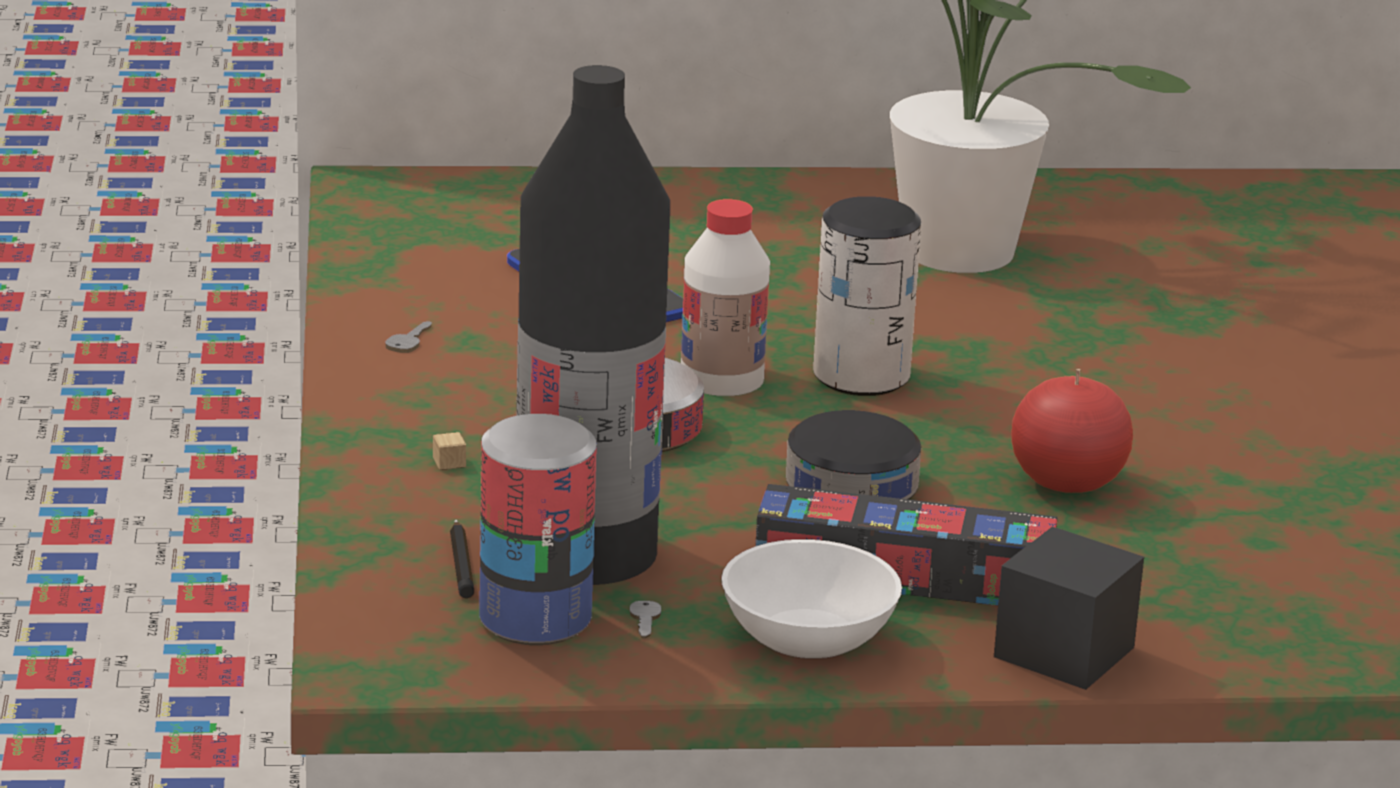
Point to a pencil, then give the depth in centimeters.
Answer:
(462, 561), 205.6 centimeters

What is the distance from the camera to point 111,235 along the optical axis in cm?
457.9

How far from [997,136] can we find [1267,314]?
232 millimetres

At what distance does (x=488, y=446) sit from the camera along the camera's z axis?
6.397 ft

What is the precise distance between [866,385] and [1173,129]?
50.9 centimetres

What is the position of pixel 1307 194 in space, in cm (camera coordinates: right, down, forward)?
(47.4, -15.6, 266.1)

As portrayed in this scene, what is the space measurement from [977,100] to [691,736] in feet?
2.332

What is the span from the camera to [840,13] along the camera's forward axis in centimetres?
261.8

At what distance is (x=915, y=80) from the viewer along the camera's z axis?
8.685 ft

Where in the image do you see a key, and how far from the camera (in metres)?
(407, 340), 2.348 metres

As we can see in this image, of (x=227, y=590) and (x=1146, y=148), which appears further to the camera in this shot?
(x=227, y=590)

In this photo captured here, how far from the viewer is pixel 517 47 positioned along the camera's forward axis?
102.63 inches

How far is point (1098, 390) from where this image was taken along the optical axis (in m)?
2.165

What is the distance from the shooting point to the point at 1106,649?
6.482 feet

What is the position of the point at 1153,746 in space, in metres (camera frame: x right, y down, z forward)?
(0.391, 0.304, 2.937)

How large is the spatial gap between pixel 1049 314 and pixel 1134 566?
0.486 m

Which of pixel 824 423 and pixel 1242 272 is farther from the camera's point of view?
pixel 1242 272

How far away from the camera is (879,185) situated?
104.06 inches

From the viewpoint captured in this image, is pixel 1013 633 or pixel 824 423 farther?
pixel 824 423
